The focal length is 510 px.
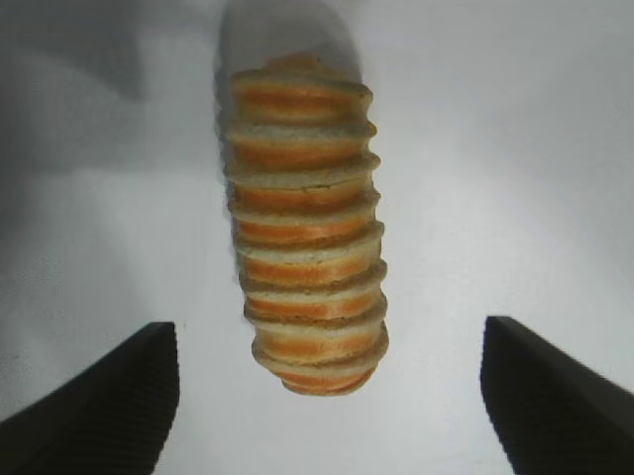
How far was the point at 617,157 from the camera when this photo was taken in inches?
8.33

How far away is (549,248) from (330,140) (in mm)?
118

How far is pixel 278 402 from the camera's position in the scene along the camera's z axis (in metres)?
0.247

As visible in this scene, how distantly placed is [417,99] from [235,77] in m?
0.073

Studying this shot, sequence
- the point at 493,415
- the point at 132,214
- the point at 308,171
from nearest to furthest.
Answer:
1. the point at 493,415
2. the point at 308,171
3. the point at 132,214

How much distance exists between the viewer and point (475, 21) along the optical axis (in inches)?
7.69

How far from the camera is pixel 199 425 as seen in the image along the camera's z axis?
0.250 m

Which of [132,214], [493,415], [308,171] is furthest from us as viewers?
[132,214]

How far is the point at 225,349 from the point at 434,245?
0.352 feet

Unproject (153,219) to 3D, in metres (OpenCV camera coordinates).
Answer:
(-0.071, -0.003, 0.218)

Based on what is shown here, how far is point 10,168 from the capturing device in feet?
0.693

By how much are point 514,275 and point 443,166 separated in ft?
0.200

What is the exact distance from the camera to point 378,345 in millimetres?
190

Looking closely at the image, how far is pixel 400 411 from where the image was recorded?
250 mm

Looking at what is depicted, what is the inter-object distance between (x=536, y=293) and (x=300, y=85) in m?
0.143

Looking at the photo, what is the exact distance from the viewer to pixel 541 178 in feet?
0.702

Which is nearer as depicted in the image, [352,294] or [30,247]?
[352,294]

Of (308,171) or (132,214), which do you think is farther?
(132,214)

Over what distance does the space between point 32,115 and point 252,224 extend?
104mm

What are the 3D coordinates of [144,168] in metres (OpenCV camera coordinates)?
(-0.073, -0.024, 0.211)

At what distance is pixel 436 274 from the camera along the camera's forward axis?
22.7cm

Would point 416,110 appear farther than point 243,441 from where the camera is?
No

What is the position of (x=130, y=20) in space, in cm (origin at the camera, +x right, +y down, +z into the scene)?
(-7.2, -7.8, 19.4)
